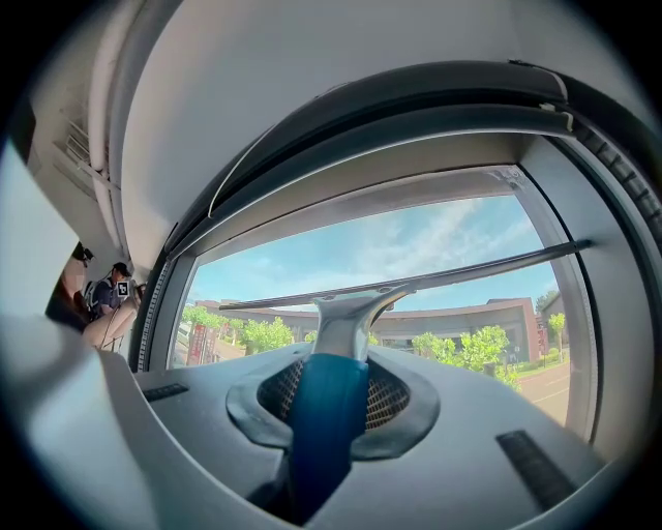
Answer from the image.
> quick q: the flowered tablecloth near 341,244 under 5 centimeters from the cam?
Flowered tablecloth not found
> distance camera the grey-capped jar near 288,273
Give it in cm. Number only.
Not visible
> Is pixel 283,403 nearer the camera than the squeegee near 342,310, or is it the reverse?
pixel 283,403
